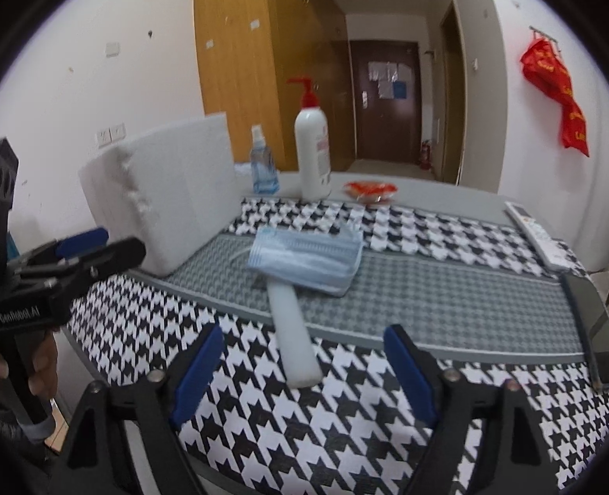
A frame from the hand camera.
Input: Find the depth of point [436, 116]. [m] Tell me briefly.
Output: It's 2.47 m away.
Input: Would point [221, 76] be more than 1.8 m from the camera in this shot?
Output: no
Input: How far is point [436, 116] away from point [428, 193] (m)? Tell me briefly.
Output: approx 3.07 m
Input: Quick one: depth of point [479, 298] (m)? Tell me briefly.
Output: It's 0.17 m away.
Input: please estimate depth for point [113, 209]
[m] Tell me briefly.
Output: About 0.21 m from the camera.
Input: Estimate how far from the lens point [428, 193] is. [m] Tell me briefly.
Output: Approximately 0.38 m.
